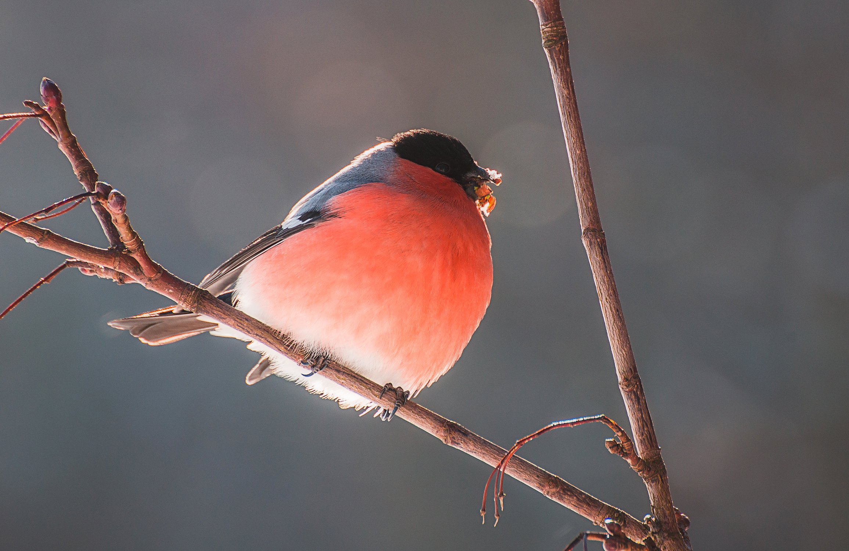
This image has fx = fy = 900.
> Quick one: depth of the thin twig near (611, 446)? I need it in cm. Leave out the unit.
27.9
